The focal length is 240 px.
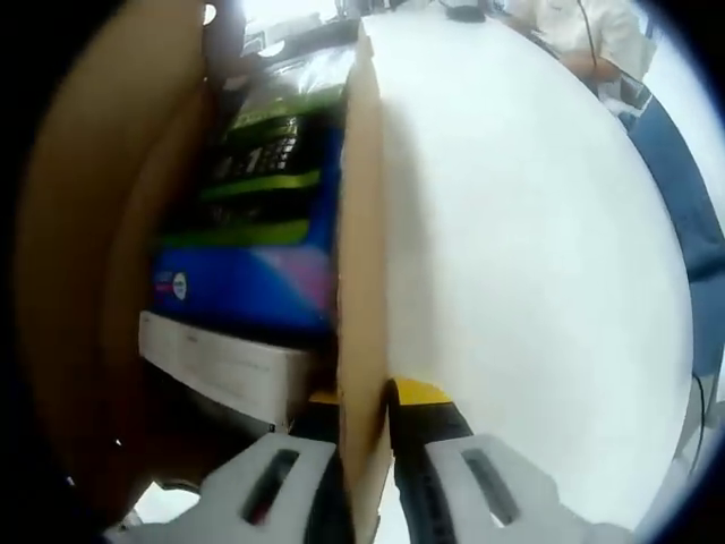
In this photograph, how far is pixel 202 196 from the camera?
10.0 centimetres

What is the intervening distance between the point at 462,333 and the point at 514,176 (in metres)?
0.110

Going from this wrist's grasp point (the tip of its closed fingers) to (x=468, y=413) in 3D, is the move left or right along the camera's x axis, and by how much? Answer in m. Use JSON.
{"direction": "right", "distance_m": 0.053}

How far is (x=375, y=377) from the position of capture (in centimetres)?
9.2

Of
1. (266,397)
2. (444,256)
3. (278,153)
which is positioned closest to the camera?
(266,397)

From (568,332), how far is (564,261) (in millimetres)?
44

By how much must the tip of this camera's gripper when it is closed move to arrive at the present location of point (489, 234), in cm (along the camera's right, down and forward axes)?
(7.0, -7.4, 0.2)

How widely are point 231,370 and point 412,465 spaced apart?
0.243 feet

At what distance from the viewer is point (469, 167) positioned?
13.9cm

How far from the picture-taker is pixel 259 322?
89 mm

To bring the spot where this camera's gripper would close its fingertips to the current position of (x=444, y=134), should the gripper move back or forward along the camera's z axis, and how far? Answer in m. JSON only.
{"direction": "forward", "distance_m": 0.025}

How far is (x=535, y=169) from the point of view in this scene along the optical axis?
129 mm

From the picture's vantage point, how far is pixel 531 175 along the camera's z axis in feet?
0.423

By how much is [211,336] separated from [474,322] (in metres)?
0.127

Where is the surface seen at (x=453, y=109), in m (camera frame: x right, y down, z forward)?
(0.066, -0.136, 0.155)

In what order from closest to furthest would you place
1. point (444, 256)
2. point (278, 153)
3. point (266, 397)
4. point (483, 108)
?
point (266, 397), point (278, 153), point (444, 256), point (483, 108)

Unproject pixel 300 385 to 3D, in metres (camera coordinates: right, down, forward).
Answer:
(-0.028, 0.043, 0.082)

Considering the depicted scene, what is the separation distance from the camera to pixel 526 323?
4.35 inches

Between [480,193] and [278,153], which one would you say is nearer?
[278,153]

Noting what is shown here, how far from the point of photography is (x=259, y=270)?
0.088 meters

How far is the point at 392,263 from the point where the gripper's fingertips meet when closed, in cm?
5.9

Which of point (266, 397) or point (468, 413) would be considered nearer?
point (266, 397)

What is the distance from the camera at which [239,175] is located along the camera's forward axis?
0.099m

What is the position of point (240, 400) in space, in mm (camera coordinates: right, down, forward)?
(-52, 49, 74)

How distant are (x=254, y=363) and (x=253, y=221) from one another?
2.43 inches

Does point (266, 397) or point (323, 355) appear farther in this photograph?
point (323, 355)
